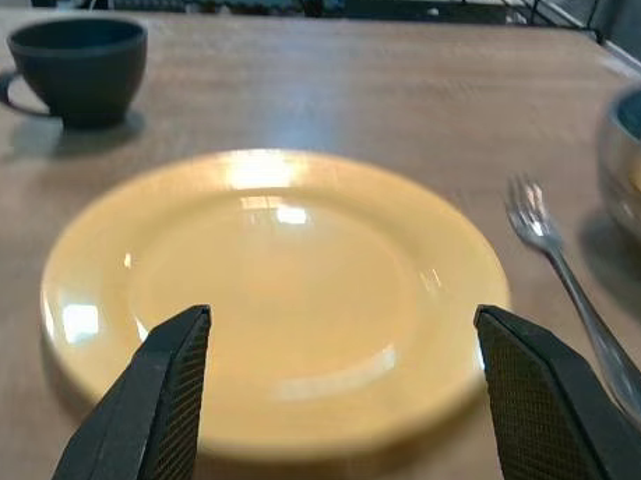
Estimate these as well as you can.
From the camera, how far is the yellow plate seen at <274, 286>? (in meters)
Estimated at 0.261 m.
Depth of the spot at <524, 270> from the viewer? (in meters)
0.286 m, roughly.
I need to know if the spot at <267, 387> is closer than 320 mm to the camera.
Yep.
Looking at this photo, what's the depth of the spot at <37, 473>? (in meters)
Somewhere near 0.180 m.
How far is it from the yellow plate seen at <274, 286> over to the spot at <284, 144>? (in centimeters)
The distance is about 15.8 cm.
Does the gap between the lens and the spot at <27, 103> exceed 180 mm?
Yep.
